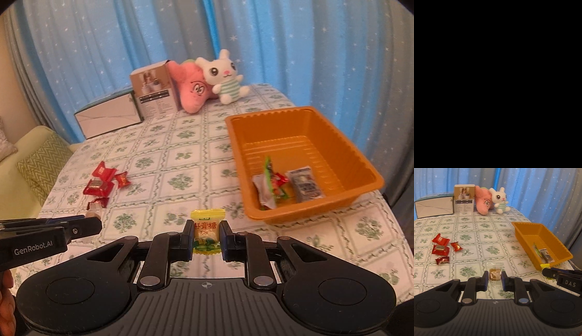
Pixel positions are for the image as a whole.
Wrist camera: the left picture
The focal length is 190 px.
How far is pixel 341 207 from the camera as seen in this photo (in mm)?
254

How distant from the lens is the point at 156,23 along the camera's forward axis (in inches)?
26.25

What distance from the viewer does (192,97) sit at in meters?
0.600

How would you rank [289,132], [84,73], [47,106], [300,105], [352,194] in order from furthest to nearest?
[47,106] → [84,73] → [300,105] → [289,132] → [352,194]

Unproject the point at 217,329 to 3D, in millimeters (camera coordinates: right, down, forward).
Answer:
(3, 38, 38)

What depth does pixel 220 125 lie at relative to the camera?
51.6 centimetres

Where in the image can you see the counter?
(374, 232)

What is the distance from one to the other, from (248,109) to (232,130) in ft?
0.804

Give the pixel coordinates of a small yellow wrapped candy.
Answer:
[207,229]

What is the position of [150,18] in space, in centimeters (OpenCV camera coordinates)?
(-26.2, -75.2, 64.8)

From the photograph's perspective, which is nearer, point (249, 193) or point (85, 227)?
point (85, 227)

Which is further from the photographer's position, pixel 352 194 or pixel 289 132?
pixel 289 132

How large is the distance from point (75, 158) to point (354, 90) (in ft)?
4.168

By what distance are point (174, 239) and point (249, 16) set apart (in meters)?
0.844

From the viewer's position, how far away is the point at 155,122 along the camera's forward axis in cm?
64.2

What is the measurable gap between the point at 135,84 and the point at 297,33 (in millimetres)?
706

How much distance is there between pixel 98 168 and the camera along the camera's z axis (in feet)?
1.472

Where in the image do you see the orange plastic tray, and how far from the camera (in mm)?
(336, 134), 300 mm

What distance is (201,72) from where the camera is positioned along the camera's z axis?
1.960 feet

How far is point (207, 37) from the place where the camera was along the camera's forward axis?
0.643 meters
